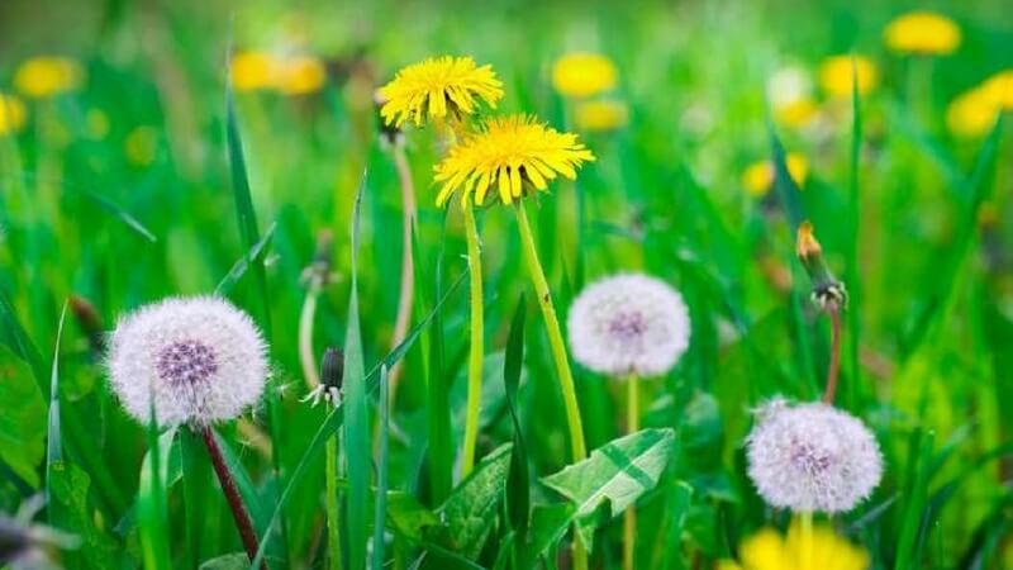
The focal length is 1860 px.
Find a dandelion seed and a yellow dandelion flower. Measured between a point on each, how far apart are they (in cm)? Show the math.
Dandelion seed: at (188, 361), depth ≈ 50.6 cm
Yellow dandelion flower: at (509, 160), depth ≈ 50.6 cm
Difference across the image ≈ 10.3 cm
Depth difference = 50.6 - 50.6 = 0.0 cm
Distance = √(difference across the image² + depth difference²) = √(10.3² + 0.0²) = 10.3 cm
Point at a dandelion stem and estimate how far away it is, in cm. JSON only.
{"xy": [474, 341], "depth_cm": 53.6}
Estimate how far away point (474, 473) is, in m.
0.547
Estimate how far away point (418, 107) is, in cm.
51.2
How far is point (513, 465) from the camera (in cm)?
54.1
